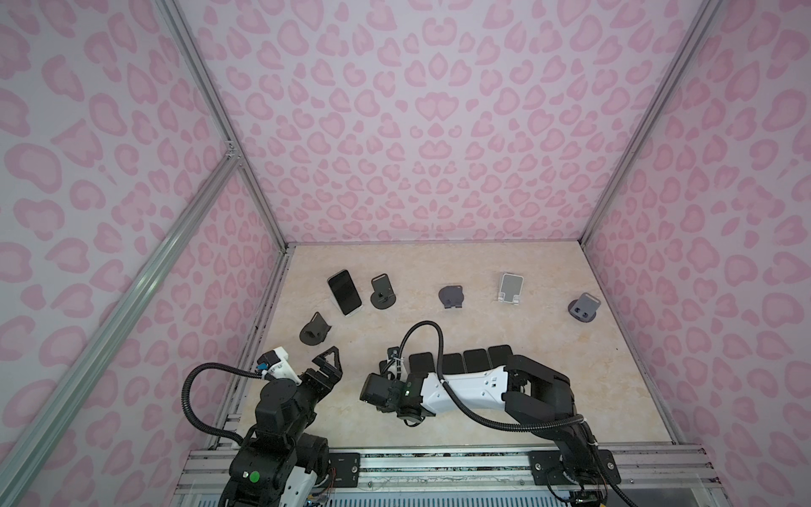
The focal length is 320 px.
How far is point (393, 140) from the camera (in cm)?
95.5
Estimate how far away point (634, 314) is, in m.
1.018
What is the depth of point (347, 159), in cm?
100.0
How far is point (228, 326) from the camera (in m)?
0.942
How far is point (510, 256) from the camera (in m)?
1.199
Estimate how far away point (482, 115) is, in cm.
91.0
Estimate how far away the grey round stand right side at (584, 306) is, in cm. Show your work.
Edge pixels: (577, 320), (591, 293)
Real size ~ 9.4 cm
Size in pixels = sqrt((591 - 577)**2 + (320 - 293)**2) = 30 px
Distance = focal length * real size / size in pixels = 320 * 9.4 / 30 = 100.3 cm
